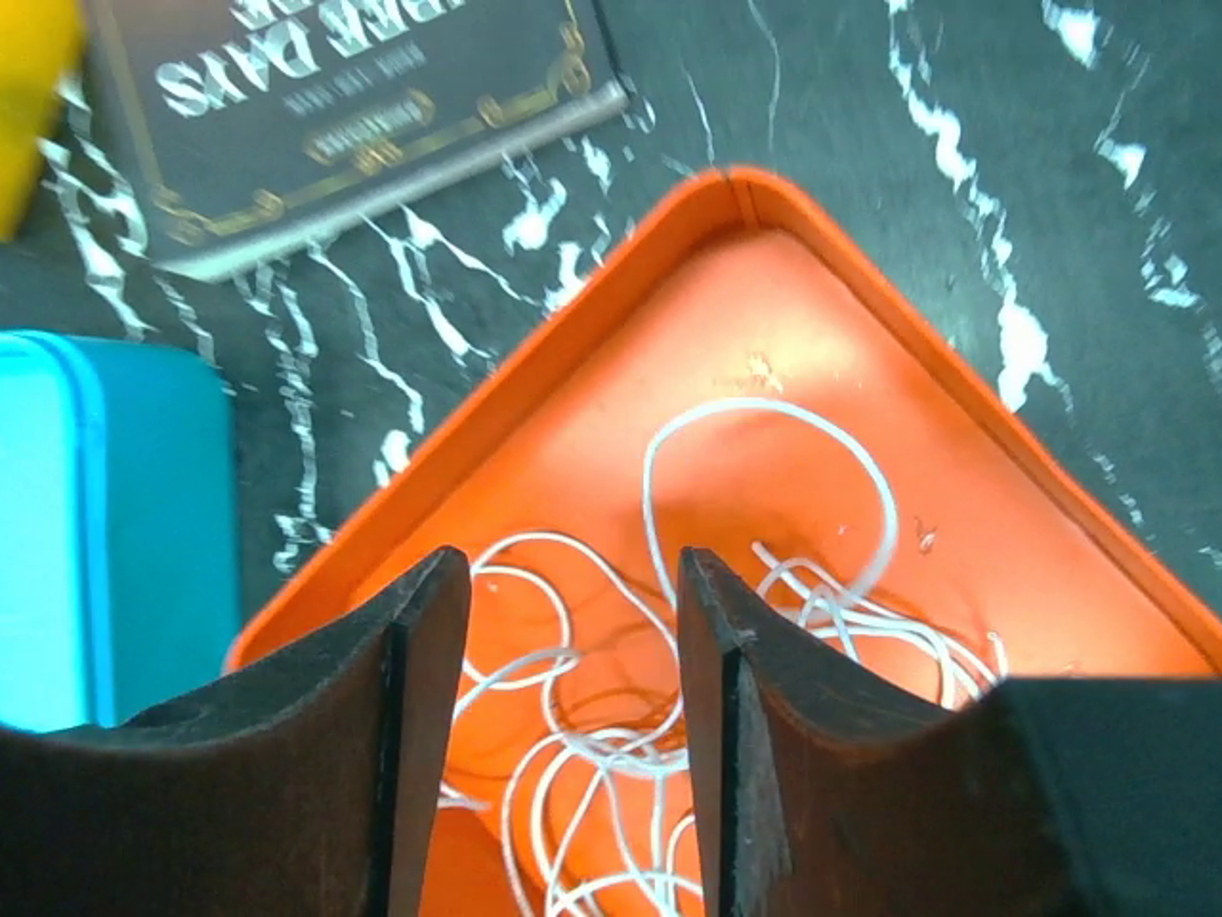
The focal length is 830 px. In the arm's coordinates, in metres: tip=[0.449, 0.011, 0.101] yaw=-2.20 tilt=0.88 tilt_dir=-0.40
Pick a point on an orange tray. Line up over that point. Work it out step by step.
Orange tray: at (741, 304)
Spot straight below the gripper: (657, 521)
Gap right in the picture ≈ 0.024 m
Gap up in the picture ≈ 0.059 m
Picture right, in the arm's axes = (cos(yaw), sin(yaw)) = (cos(-2.20), sin(-2.20)) = (-0.589, -0.808)
Picture up, in the arm's axes = (-sin(yaw), cos(yaw)) = (0.808, -0.589)
Move = gap right × picture right + gap up × picture up = 0.024 × (-0.589, -0.808) + 0.059 × (0.808, -0.589) = (0.034, -0.054) m
Goal = tip + move = (0.449, 0.011) + (0.034, -0.054) = (0.483, -0.043) m
Distance to move = √(0.034² + (-0.054)²) = 0.064 m
Already lined up (within 0.02 m)? 0.064 ≥ 0.02, so no
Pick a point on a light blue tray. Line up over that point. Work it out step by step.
Light blue tray: at (21, 526)
Spot straight below the gripper: (657, 521)
Gap right in the picture ≈ -0.224 m
Gap up in the picture ≈ -0.006 m
Picture right, in the arm's axes = (cos(yaw), sin(yaw)) = (cos(-2.20), sin(-2.20)) = (-0.589, -0.808)
Picture up, in the arm's axes = (-sin(yaw), cos(yaw)) = (0.808, -0.589)
Move = gap right × picture right + gap up × picture up = -0.224 × (-0.589, -0.808) + (-0.006) × (0.808, -0.589) = (0.127, 0.185) m
Goal = tip + move = (0.449, 0.011) + (0.127, 0.185) = (0.576, 0.196) m
Distance to move = √(0.127² + 0.185²) = 0.224 m
Already lined up (within 0.02 m)? 0.224 ≥ 0.02, so no
